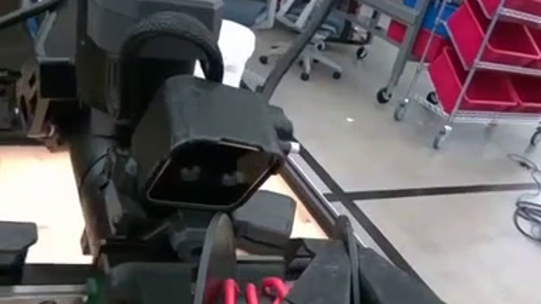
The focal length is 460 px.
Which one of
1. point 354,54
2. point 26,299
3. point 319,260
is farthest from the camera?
point 354,54

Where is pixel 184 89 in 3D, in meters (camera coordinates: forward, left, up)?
(0.190, 0.034, 0.025)

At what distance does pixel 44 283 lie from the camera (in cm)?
17.6

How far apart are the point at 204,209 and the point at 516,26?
328.4cm

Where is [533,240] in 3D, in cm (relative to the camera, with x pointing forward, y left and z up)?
(222.1, -133.8, -44.8)

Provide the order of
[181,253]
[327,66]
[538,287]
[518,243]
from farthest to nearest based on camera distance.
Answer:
[327,66]
[518,243]
[538,287]
[181,253]

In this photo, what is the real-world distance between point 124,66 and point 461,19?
123.40 inches

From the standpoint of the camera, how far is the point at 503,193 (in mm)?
2630

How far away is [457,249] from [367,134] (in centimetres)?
109.3

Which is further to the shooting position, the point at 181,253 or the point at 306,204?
the point at 306,204

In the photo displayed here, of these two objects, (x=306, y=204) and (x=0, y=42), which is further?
(x=306, y=204)

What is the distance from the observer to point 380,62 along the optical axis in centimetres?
453.3

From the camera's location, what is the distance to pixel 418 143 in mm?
3004

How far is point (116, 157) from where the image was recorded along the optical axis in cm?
21.9

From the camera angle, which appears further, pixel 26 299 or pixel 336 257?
pixel 26 299

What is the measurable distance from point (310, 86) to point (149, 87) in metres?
3.350

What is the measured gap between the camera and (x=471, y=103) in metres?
2.973

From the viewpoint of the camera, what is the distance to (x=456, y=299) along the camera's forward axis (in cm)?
171.2

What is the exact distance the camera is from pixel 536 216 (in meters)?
2.431

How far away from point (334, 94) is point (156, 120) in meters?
3.324

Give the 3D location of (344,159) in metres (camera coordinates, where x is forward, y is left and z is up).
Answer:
(2.559, -0.418, -0.042)

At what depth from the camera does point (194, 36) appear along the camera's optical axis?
21.2cm
